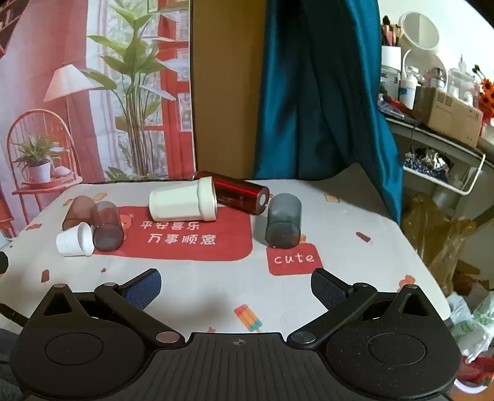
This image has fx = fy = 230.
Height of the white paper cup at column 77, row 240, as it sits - 2.5 inches
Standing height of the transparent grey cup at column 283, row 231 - 2.4 inches
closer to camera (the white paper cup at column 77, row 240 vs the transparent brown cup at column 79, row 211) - the white paper cup
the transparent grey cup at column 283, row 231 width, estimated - 2.3 inches
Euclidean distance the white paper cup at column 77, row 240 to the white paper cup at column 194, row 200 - 9.5 inches
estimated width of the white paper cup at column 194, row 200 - 3.1 inches
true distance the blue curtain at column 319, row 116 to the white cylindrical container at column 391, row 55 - 18.6 inches
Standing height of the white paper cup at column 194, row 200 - 3.3 inches
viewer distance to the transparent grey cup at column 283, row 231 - 15.1 inches
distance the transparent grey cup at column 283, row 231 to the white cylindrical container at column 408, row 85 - 28.0 inches
